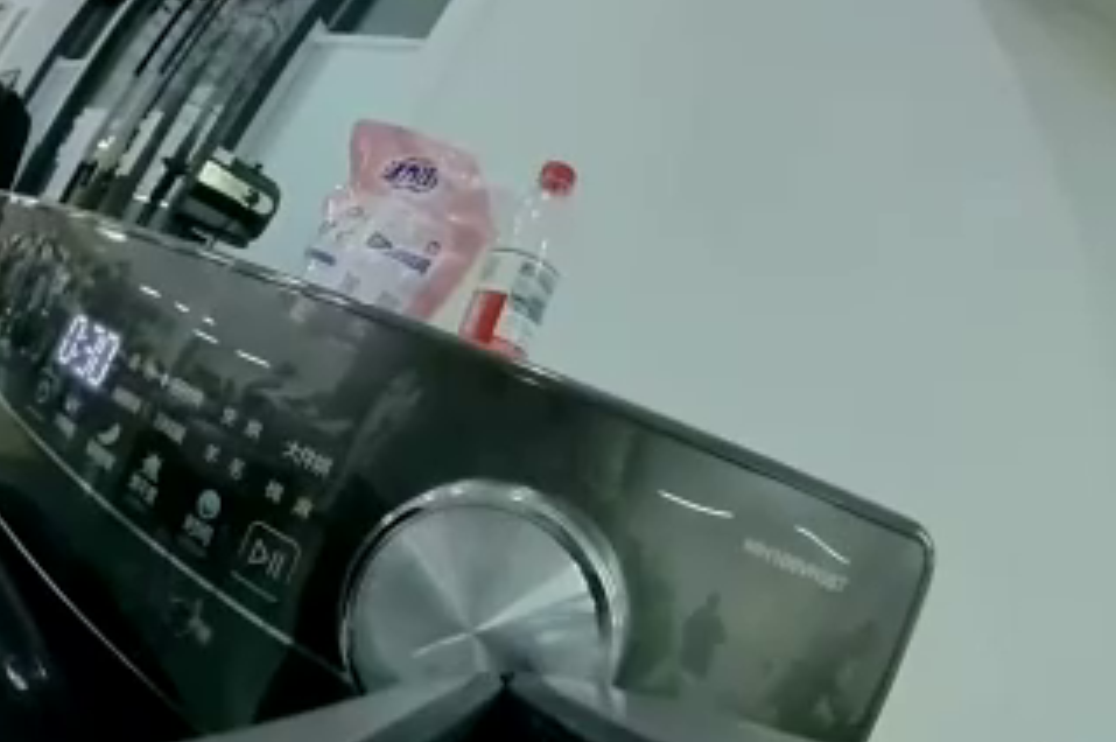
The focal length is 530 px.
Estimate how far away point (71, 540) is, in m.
0.153
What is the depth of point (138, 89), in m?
1.893
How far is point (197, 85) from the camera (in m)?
1.862
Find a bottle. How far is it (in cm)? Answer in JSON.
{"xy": [519, 281], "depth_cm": 41.2}
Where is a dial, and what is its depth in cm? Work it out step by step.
Location: (488, 575)
Edge pixels: (349, 586), (622, 578)
Span in pixels = sqrt((622 - 349)^2 + (586 - 578)^2) = 273 px
Actual span: about 6.8 cm
Distance = focal length * actual span / span in pixels = 530 * 6.8 / 273 = 13.2 cm
